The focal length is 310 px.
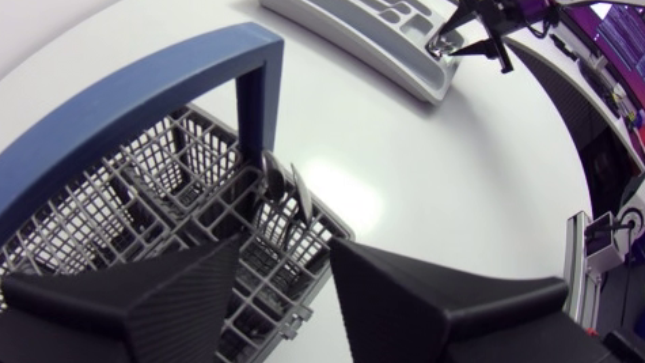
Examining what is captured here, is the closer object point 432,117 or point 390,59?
point 390,59

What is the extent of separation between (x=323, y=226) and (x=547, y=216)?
443mm

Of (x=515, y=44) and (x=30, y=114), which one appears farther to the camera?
(x=515, y=44)

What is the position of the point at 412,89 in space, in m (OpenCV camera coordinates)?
(0.132, -0.131, 0.419)

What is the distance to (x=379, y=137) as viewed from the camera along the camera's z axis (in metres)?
0.373

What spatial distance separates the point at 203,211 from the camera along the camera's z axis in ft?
0.477

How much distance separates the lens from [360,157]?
34.9 cm

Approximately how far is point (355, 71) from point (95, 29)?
16.46 inches

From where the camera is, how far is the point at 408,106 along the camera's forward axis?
1.374 feet

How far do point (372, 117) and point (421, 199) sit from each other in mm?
121

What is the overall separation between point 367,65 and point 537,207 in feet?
1.160

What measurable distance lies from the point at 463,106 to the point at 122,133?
0.507 metres

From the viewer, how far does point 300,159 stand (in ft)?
1.068

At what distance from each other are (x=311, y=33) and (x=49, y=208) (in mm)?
436

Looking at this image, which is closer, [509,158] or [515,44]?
[509,158]

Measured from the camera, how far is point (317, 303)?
257mm

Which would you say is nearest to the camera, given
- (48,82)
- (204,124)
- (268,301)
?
(268,301)

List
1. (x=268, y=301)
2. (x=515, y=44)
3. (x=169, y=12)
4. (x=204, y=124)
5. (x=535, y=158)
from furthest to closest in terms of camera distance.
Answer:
(x=515, y=44)
(x=535, y=158)
(x=169, y=12)
(x=204, y=124)
(x=268, y=301)

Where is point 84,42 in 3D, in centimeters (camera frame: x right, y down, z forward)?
(-35.2, -20.9, 32.5)

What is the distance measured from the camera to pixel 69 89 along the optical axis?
28.3 centimetres

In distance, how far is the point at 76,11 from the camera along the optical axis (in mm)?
333

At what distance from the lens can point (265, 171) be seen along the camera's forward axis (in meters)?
0.157

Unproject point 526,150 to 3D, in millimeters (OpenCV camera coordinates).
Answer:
(374, -51, 470)
